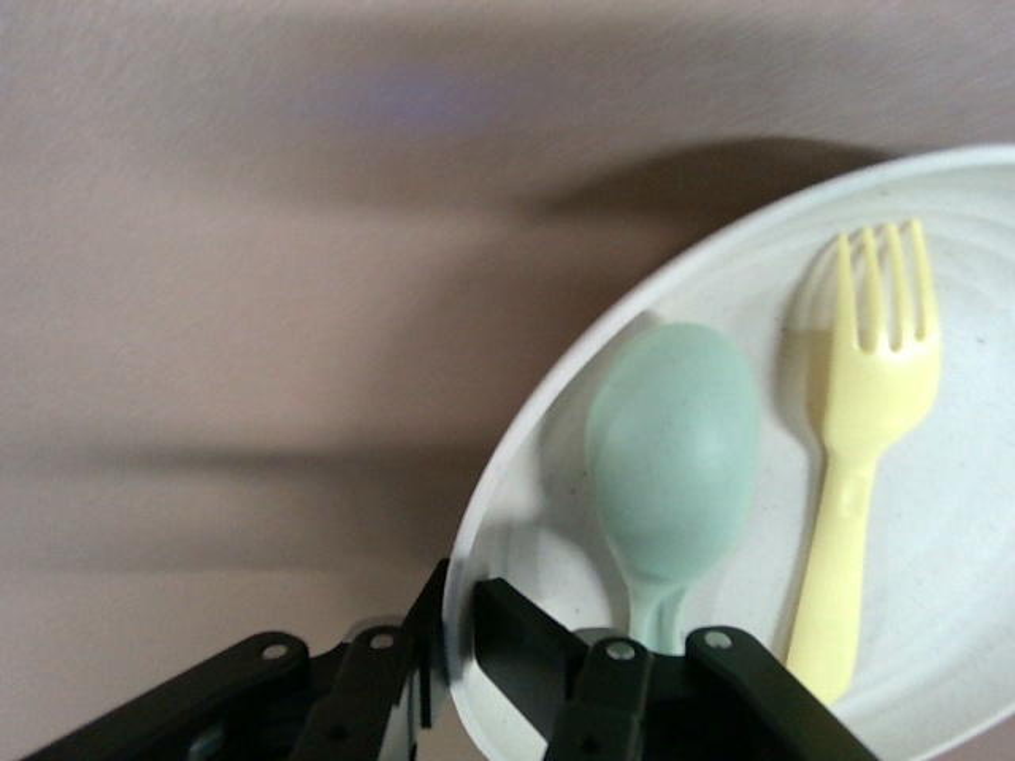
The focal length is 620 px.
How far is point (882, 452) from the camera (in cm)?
16.4
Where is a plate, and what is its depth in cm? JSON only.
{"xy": [936, 666], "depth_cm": 19.5}
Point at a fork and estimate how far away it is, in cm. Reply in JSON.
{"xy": [882, 365], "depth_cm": 14.0}
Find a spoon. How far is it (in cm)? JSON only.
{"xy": [674, 416], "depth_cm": 13.2}
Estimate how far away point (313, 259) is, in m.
0.130
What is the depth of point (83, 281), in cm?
12.8
